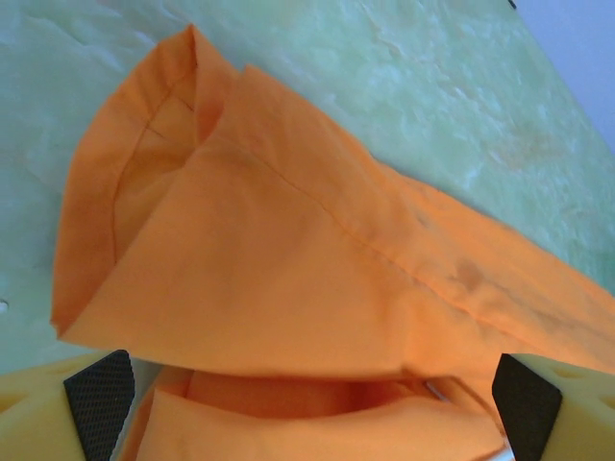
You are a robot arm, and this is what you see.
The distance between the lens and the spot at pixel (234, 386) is 18.0 centimetres.
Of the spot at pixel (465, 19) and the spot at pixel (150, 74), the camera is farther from the spot at pixel (465, 19).
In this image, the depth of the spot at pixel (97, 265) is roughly 16.9 centimetres.
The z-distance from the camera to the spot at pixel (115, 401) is 8.7 centimetres.
